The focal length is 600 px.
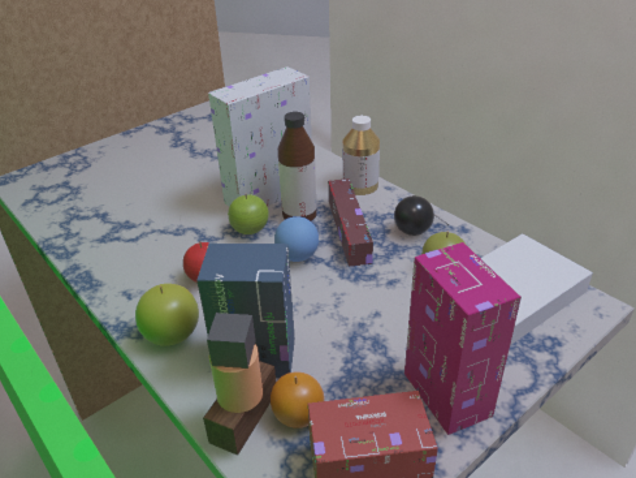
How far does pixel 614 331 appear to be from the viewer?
31.02 inches

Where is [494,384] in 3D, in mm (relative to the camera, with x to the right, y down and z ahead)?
(184, 152, 633)

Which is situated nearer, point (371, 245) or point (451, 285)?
point (451, 285)

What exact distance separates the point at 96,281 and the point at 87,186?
0.287 metres

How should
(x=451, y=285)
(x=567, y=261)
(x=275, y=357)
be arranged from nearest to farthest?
1. (x=451, y=285)
2. (x=275, y=357)
3. (x=567, y=261)

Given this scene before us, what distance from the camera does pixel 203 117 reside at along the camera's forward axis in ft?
4.282

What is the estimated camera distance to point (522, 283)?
0.793 m

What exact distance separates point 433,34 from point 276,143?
1.814 ft

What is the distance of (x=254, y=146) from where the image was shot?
937mm

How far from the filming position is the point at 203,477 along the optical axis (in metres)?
1.420

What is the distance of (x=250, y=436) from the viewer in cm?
65.6

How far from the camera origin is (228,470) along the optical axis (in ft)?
2.046

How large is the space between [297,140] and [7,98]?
0.583m

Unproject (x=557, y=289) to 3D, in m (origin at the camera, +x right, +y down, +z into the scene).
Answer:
(0.307, 0.065, 0.781)

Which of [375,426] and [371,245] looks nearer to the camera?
[375,426]

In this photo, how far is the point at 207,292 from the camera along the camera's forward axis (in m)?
0.640

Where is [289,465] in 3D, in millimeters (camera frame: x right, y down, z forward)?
(-30, 238, 627)

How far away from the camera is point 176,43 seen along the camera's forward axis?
4.122 ft

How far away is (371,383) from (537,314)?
0.756 ft

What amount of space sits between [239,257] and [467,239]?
0.417m

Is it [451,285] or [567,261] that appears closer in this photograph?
[451,285]

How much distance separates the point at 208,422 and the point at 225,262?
170 mm

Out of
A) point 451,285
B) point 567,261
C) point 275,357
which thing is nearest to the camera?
point 451,285
